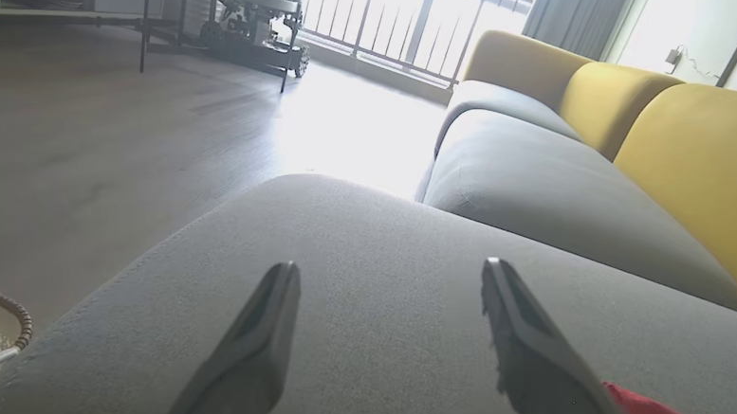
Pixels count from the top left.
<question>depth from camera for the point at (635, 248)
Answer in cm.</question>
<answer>76.2 cm.</answer>
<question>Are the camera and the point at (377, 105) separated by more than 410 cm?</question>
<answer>No</answer>
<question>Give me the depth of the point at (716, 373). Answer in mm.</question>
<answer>Its depth is about 386 mm.</answer>
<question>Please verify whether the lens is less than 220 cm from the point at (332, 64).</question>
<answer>No</answer>
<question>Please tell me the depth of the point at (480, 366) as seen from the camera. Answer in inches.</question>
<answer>Around 12.8 in.</answer>
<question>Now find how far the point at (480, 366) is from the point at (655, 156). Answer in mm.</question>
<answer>About 1245 mm.</answer>
